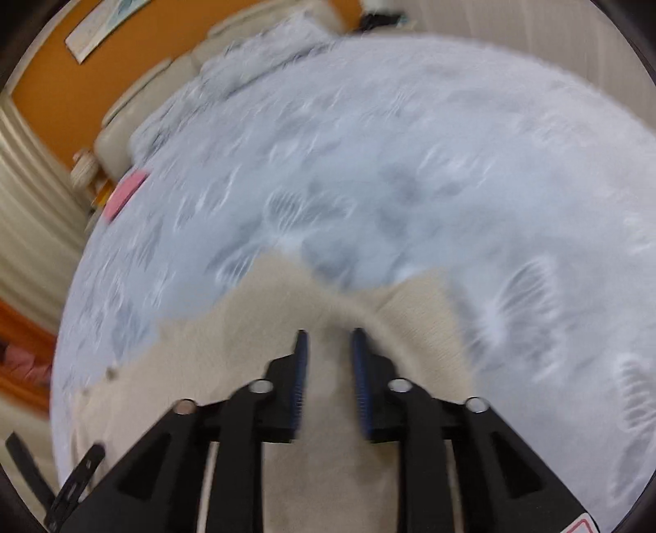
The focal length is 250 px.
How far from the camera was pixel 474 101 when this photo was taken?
0.787 ft

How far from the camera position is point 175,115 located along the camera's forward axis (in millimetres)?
910

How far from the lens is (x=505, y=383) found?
0.342 feet

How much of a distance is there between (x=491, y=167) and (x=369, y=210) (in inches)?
4.81

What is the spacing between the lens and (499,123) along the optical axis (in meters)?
0.203

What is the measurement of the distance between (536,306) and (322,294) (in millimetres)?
132

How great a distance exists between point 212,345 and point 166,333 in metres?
0.076

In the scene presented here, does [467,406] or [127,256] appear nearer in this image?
[467,406]

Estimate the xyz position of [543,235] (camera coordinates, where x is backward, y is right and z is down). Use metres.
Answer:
(-0.132, 0.153, -0.028)

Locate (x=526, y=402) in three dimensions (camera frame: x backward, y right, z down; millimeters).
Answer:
(-93, 106, 69)

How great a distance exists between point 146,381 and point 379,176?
30.3cm

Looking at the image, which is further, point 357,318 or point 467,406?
point 357,318

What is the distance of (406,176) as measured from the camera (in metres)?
0.207

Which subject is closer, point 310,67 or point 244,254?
point 244,254

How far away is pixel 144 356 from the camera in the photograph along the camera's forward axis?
0.204 m

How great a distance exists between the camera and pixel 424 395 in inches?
2.74

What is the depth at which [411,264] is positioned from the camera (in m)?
0.163
